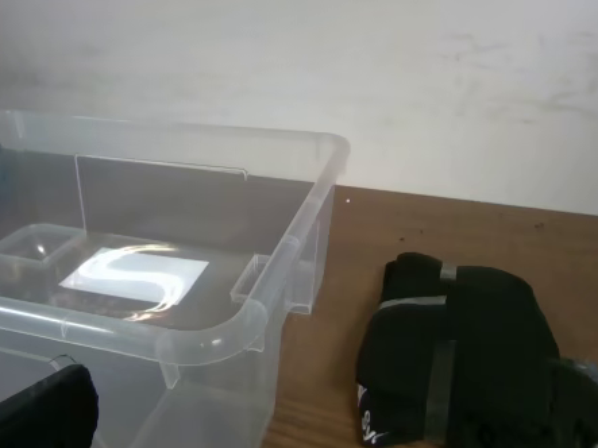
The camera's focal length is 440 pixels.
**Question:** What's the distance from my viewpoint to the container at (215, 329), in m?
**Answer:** Roughly 0.173 meters

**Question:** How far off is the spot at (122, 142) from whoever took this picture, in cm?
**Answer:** Roughly 43.8 centimeters

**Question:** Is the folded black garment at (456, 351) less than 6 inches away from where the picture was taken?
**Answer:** Nope

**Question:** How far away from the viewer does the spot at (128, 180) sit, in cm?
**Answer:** Roughly 45.6 centimeters

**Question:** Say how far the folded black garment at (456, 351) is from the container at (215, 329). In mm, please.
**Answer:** Roughly 171 millimeters

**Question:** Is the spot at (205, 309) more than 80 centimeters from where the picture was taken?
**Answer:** Nope

